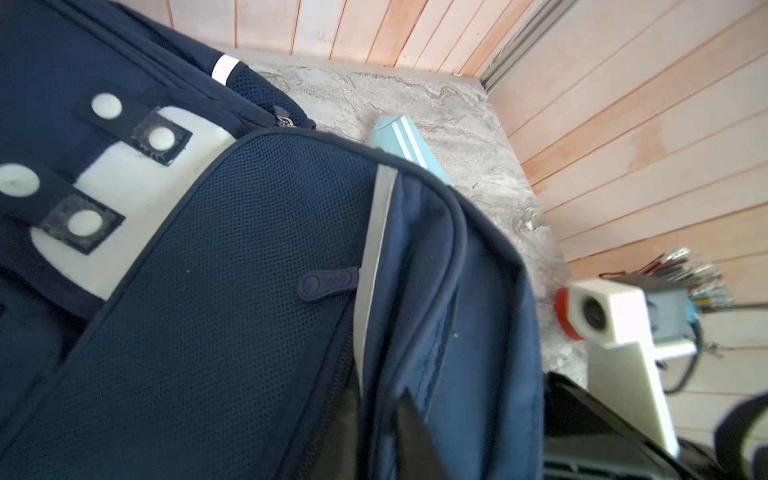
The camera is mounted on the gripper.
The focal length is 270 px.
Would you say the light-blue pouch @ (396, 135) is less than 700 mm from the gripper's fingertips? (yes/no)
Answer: Yes
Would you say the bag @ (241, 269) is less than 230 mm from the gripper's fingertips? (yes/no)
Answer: Yes
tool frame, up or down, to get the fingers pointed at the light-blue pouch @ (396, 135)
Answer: Up
